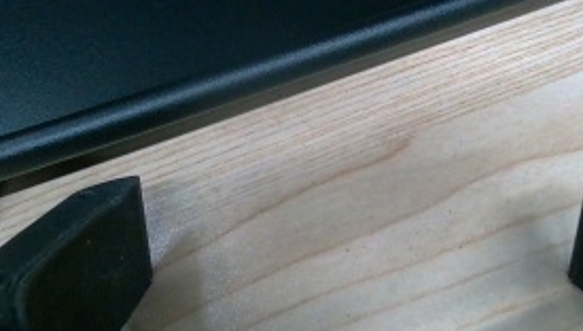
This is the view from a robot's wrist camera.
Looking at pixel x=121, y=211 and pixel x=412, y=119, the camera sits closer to pixel x=121, y=211.
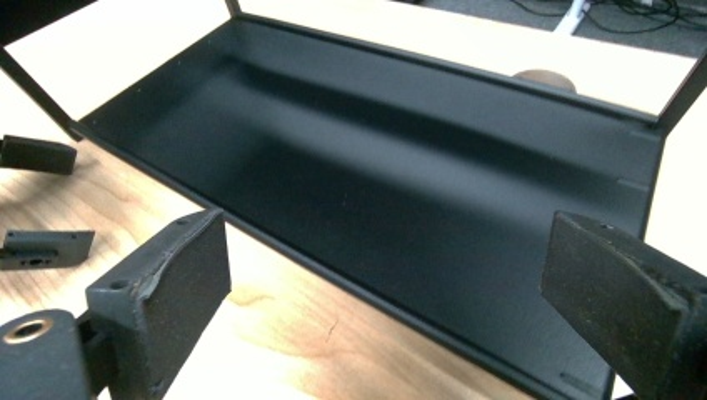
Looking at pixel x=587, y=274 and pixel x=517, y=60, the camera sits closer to pixel x=587, y=274.
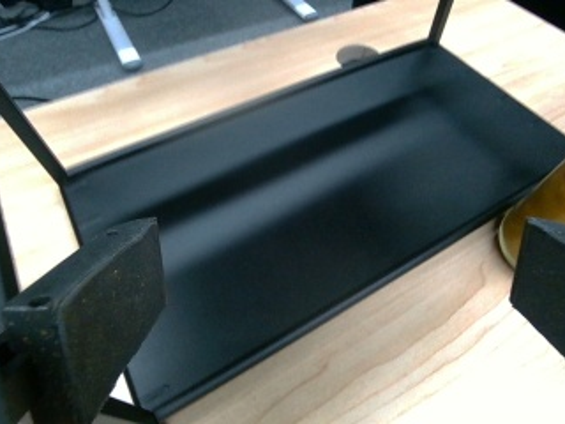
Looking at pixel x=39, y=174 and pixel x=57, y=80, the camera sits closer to pixel x=39, y=174.
